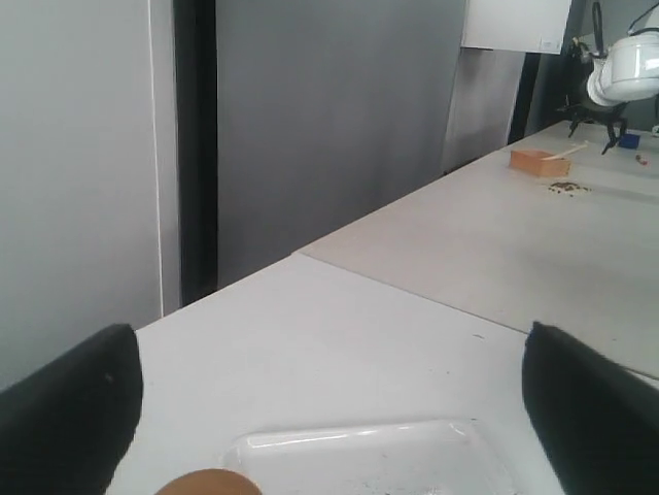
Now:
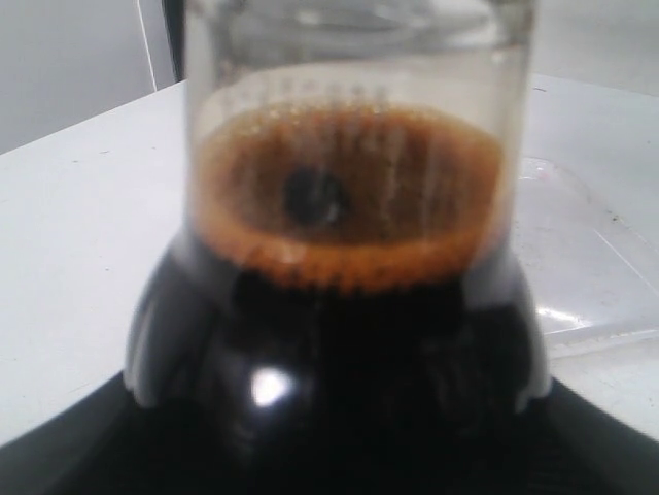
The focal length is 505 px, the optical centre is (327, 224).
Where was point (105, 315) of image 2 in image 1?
out of view
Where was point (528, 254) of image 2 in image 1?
out of view
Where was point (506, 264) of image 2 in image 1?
out of view
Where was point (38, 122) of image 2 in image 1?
[61, 312]
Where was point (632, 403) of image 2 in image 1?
out of view
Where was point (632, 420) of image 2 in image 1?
out of view
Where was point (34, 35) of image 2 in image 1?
[73, 242]
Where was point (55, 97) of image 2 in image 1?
[80, 291]
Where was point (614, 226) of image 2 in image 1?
out of view
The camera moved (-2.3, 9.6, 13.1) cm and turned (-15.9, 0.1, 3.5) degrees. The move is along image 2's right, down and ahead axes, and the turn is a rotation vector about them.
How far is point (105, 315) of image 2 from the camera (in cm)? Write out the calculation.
In image 1: out of view, so can't triangulate
Depth: about 30.5 cm
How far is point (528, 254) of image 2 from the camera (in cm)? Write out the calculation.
In image 1: out of view, so can't triangulate
Depth: about 34.0 cm
